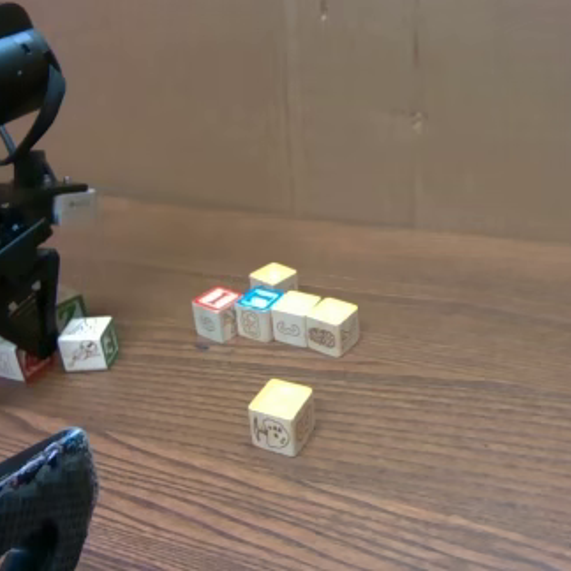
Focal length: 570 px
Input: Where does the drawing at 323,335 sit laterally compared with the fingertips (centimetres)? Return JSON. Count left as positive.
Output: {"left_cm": 3.5}
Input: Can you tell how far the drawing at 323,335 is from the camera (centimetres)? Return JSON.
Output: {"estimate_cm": 43.0}
